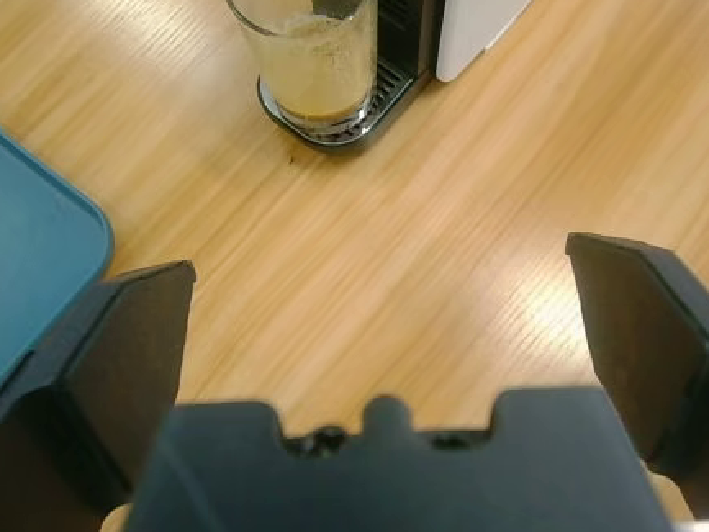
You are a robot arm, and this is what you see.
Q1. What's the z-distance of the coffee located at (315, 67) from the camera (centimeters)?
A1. 24.5 centimeters

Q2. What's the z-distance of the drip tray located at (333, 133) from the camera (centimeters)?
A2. 30.3 centimeters

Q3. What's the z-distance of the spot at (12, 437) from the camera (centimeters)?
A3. 6.8 centimeters

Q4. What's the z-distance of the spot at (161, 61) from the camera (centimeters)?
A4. 35.6 centimeters

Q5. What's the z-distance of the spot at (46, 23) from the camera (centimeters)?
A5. 37.1 centimeters

